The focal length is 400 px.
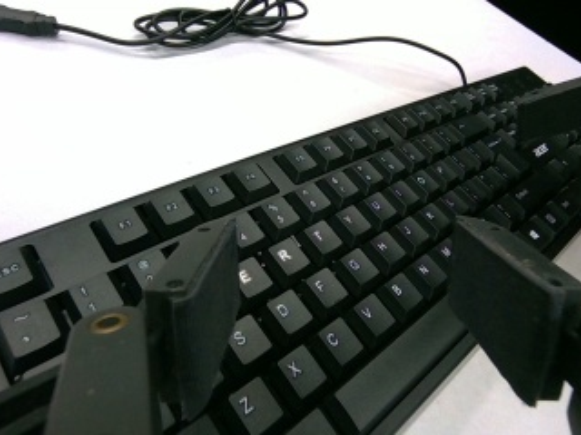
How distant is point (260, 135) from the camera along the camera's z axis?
0.763 ft

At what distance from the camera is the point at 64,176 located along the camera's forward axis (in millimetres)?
182

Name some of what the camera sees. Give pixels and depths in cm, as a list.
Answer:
- letter keys [373, 312]: 15.3 cm

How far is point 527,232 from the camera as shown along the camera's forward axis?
0.678 ft

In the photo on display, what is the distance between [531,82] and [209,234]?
354mm

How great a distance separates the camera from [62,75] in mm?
222

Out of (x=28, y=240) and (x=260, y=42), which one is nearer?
(x=28, y=240)

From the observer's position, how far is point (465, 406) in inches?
6.27

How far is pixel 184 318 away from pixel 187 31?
0.816 feet

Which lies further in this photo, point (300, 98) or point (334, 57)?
point (334, 57)

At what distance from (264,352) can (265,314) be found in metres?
0.015

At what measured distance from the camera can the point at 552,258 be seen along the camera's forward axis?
0.206m

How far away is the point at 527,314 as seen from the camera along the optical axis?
7.1cm

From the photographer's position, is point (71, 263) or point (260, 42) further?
point (260, 42)

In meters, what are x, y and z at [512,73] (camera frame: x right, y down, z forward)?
(0.196, -0.127, 0.333)

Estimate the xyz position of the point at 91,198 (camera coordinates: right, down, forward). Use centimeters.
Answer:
(-8.7, -0.8, 17.9)

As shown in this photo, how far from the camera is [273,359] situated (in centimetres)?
13.7

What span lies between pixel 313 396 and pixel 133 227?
8.8 cm
